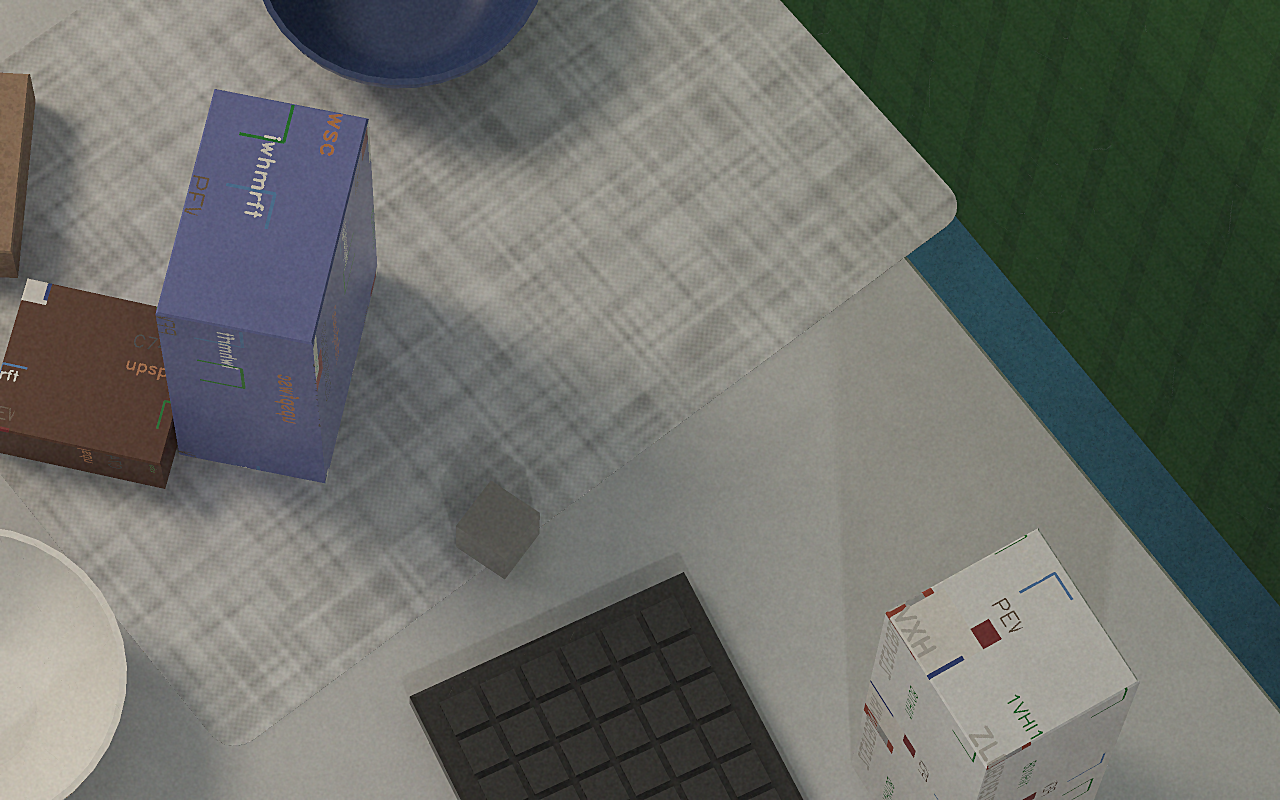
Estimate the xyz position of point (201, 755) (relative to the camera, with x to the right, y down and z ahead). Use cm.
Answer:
(-18.6, 15.1, 199.6)

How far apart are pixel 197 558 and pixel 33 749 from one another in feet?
0.36

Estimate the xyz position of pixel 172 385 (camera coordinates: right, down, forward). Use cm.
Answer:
(-19.6, -0.6, 197.2)

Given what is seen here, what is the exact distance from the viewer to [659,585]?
2.02 m

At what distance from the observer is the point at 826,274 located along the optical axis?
6.849ft

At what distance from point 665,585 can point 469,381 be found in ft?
0.43

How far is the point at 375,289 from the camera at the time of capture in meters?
2.08

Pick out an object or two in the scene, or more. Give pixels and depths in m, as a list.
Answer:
- cube [497,529]: 2.010 m

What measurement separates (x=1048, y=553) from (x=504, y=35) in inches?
16.01

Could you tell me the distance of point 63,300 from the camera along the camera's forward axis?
6.696 feet

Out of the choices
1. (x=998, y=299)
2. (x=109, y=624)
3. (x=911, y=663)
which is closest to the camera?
(x=911, y=663)

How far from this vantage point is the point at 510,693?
1.99 metres

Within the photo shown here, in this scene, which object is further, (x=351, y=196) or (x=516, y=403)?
(x=516, y=403)

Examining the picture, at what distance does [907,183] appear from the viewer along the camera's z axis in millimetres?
2105

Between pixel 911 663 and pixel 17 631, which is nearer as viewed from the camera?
pixel 911 663

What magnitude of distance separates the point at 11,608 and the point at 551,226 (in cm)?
29.5

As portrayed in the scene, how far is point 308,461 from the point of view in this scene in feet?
6.63

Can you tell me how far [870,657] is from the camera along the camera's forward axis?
2021mm
